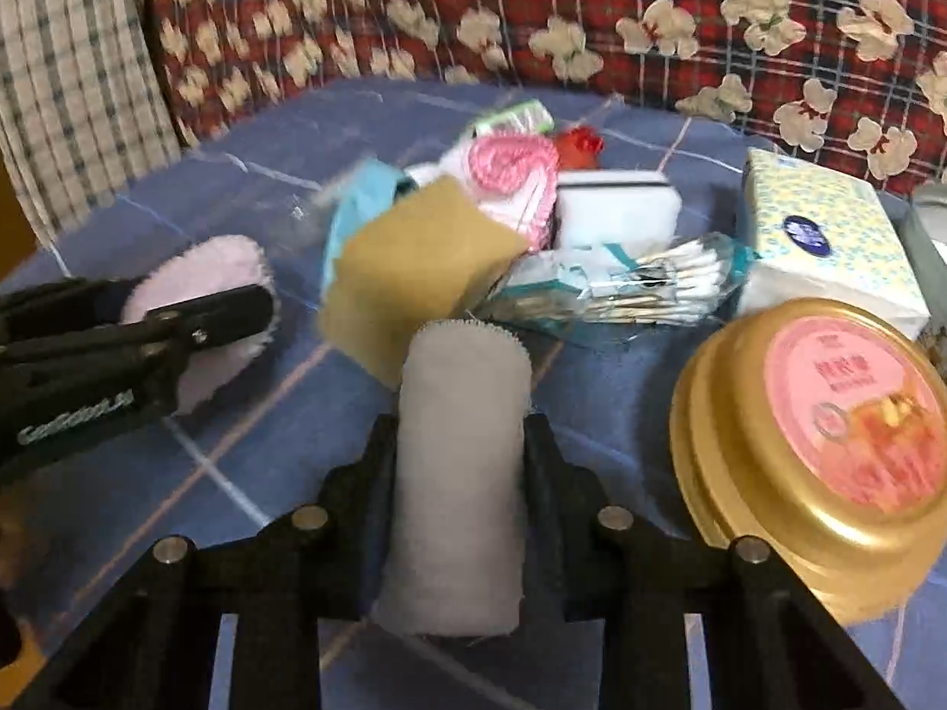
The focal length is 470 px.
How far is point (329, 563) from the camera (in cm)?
7.0
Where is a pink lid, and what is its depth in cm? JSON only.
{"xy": [826, 431], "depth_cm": 9.5}
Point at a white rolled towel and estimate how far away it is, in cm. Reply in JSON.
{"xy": [460, 469], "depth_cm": 9.9}
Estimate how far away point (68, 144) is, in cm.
65.6
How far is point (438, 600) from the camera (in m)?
0.086
